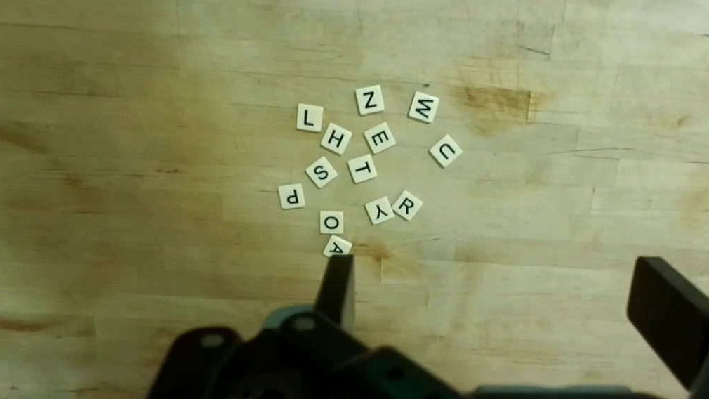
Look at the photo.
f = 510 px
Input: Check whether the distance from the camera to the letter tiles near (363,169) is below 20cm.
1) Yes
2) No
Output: 2
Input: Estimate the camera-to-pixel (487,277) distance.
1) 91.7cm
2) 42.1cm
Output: 2
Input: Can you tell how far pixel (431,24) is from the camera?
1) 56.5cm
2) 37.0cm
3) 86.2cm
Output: 2
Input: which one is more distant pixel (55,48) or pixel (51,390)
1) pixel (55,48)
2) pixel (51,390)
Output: 2
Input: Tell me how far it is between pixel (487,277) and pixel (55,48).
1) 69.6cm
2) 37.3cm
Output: 2
